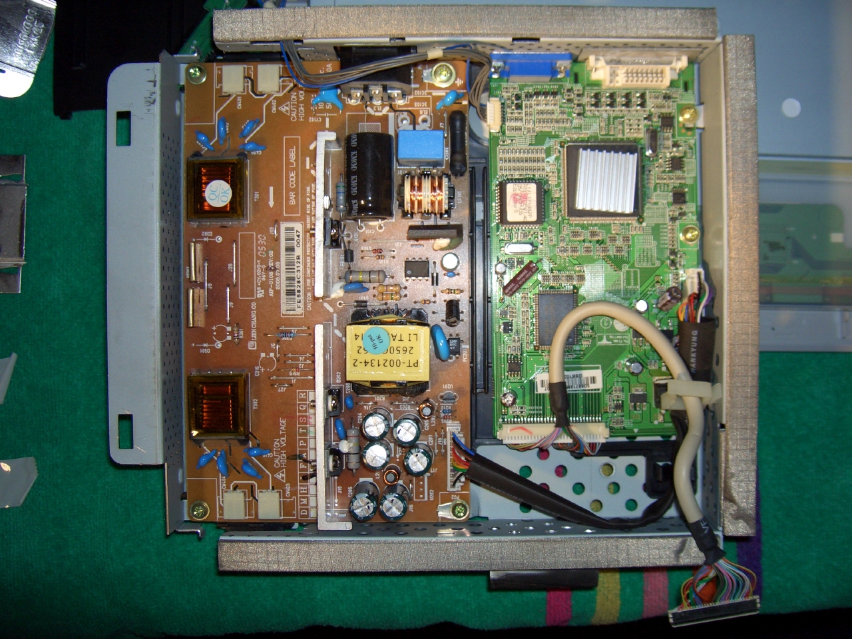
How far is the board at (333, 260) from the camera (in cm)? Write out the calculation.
Edge pixels: (276, 59), (276, 521)
True size: about 17.3 cm
Size in pixels = 521 - 59 = 462 px
Focal length: about 960 px
Distance from the camera = focal length * true size / size in pixels = 960 * 17.3 / 462 = 35.9 cm
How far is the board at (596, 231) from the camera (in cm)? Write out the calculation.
Edge pixels: (584, 63), (584, 439)
True size: about 14.3 cm
Size in pixels = 439 - 63 = 376 px
Distance from the camera = focal length * true size / size in pixels = 960 * 14.3 / 376 = 36.5 cm
